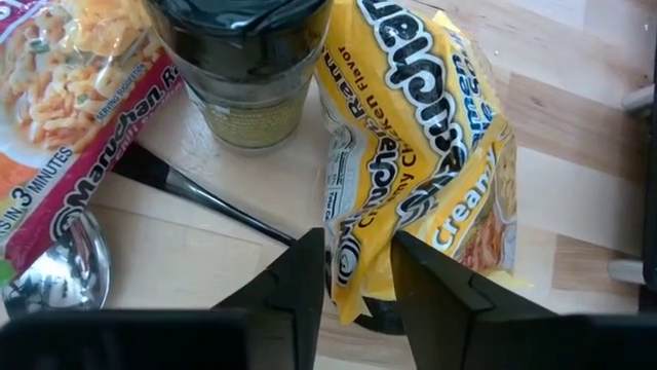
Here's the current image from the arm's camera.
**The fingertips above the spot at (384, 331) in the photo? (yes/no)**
Yes.

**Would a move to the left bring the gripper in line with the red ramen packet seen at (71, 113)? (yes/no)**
Yes

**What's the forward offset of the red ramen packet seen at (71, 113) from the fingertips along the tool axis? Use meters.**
About 0.015 meters, forward only.

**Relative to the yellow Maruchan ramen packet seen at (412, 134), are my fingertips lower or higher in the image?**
In the image, the fingertips appear lower than the yellow Maruchan ramen packet seen at (412, 134).

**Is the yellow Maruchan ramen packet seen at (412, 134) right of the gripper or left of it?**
Right, as far as I can tell.

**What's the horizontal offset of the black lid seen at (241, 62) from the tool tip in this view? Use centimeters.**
Roughly 3.0 centimeters left for the black lid seen at (241, 62).

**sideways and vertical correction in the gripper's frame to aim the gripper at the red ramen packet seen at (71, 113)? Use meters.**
The alignment correction needed for the red ramen packet seen at (71, 113) in the end effector's frame is 0.096 meters left and 0.040 meters up.

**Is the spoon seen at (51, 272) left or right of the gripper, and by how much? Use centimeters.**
Roughly 10.8 centimeters left for the spoon seen at (51, 272).

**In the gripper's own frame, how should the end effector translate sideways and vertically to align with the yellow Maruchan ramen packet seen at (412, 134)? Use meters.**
To center the yellow Maruchan ramen packet seen at (412, 134) on the tool axis, the gripper moves 0.016 meters right and 0.034 meters up.

